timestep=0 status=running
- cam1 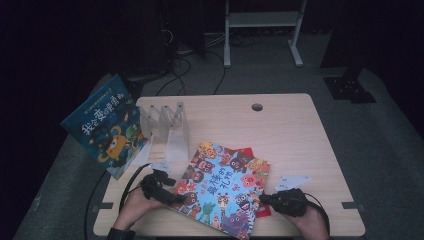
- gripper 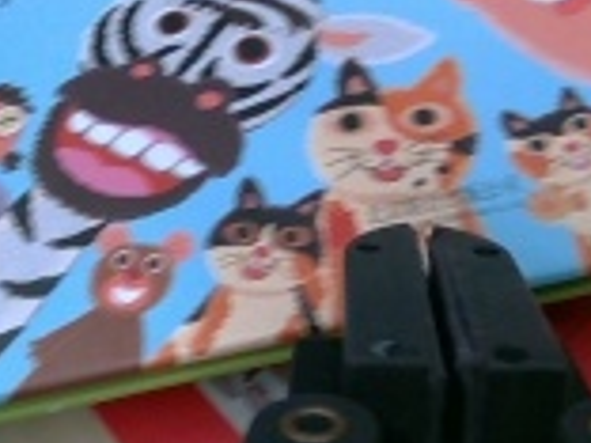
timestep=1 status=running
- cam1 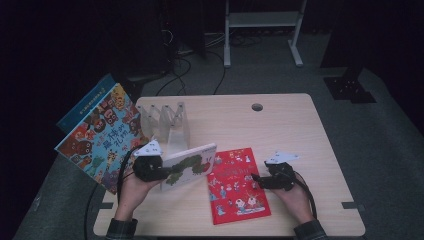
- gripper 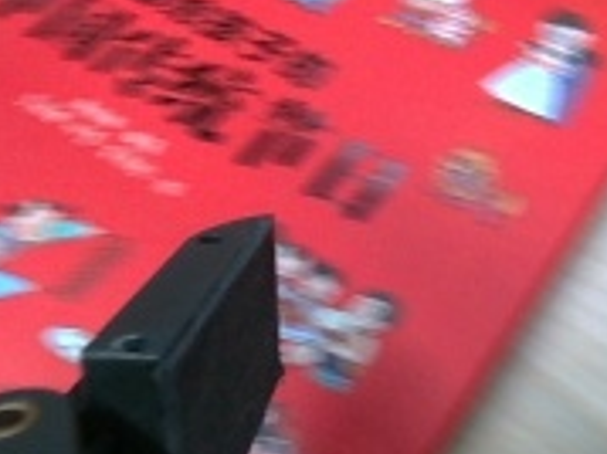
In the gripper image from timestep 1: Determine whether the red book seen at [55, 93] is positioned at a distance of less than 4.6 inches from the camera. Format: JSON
{"estimate": false}

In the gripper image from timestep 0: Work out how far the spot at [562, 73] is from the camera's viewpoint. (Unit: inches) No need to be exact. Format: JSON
{"estimate_in": 5}

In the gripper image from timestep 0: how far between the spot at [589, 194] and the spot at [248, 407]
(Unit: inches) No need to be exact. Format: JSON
{"estimate_in": 2}

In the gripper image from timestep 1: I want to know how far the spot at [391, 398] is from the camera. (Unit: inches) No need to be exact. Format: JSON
{"estimate_in": 5}

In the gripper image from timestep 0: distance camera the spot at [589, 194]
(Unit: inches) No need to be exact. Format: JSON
{"estimate_in": 4}

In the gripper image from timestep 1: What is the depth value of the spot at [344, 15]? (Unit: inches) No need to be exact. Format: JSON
{"estimate_in": 6}

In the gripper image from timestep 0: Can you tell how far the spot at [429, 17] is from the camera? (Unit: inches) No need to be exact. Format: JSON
{"estimate_in": 5}

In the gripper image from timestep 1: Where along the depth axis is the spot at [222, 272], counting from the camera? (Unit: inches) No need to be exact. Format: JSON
{"estimate_in": 3}

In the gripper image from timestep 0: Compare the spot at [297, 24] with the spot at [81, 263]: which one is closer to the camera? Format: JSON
{"estimate": "spot at [81, 263]"}

